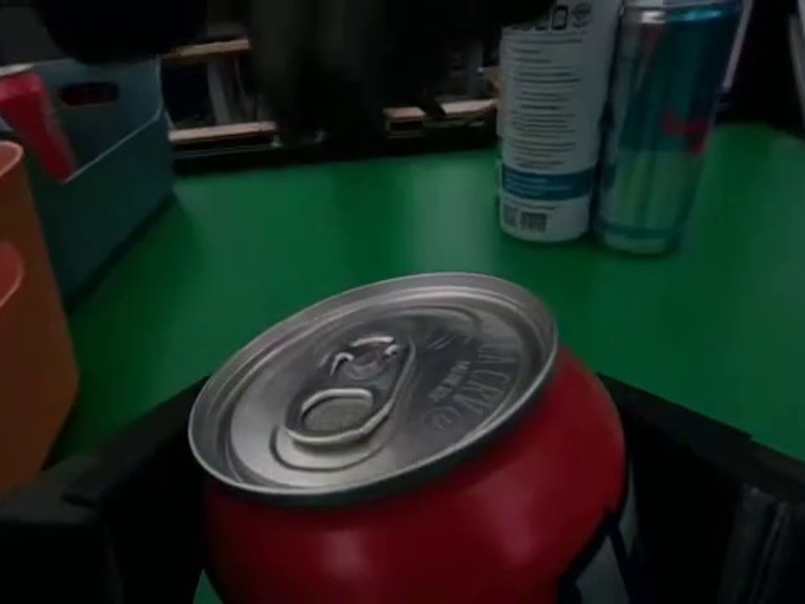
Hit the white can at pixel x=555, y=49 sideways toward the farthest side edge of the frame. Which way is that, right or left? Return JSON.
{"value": "left"}
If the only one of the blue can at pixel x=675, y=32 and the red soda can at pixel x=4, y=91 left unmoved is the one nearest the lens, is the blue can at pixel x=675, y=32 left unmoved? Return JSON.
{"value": "yes"}
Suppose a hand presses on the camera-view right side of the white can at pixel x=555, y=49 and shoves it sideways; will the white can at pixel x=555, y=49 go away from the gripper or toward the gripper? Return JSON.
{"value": "toward the gripper"}
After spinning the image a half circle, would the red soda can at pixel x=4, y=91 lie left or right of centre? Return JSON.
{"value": "right"}
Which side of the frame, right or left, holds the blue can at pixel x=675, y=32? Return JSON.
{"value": "right"}
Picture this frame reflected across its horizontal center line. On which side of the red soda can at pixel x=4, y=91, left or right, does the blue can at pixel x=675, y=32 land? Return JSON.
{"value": "right"}
